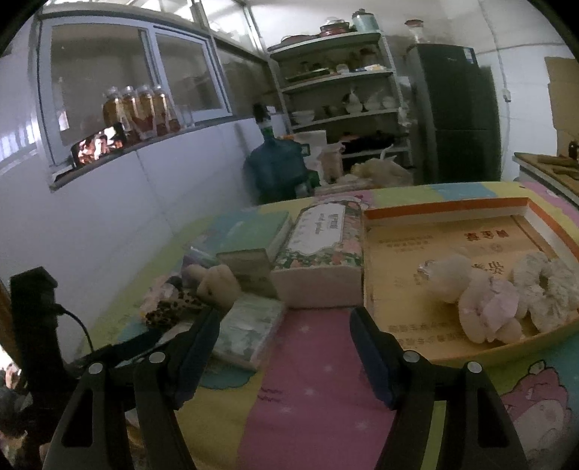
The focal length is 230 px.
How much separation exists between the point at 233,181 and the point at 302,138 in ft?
1.923

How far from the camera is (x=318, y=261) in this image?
20.0 centimetres

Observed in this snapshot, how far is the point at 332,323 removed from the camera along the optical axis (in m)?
0.204

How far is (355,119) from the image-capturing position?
1860 millimetres

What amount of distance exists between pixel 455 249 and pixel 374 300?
0.129 metres

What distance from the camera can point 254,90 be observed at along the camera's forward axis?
5.071 ft

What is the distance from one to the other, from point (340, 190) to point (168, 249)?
775 mm

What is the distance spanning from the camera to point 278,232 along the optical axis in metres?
0.254

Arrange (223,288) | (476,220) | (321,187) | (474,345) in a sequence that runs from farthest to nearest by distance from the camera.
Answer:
(321,187) > (476,220) > (223,288) > (474,345)

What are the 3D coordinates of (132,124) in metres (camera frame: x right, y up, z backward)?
(-0.403, 0.294, -0.446)

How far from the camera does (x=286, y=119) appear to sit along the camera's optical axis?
1801 millimetres

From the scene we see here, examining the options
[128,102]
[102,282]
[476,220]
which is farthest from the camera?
[128,102]

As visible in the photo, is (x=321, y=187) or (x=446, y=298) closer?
(x=446, y=298)

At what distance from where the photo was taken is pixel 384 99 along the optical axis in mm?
1584

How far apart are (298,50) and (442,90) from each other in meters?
1.250

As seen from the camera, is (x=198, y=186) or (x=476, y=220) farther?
(x=198, y=186)

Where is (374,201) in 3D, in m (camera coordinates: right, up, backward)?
(0.159, 0.064, -0.411)

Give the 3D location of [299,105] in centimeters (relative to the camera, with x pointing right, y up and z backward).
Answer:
(9.9, 122.0, -192.8)

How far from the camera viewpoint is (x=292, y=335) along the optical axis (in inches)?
8.08

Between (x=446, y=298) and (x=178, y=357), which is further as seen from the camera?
(x=446, y=298)

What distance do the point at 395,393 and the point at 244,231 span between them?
0.805ft

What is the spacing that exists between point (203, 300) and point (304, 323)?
112 millimetres

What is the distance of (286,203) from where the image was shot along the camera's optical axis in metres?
0.524
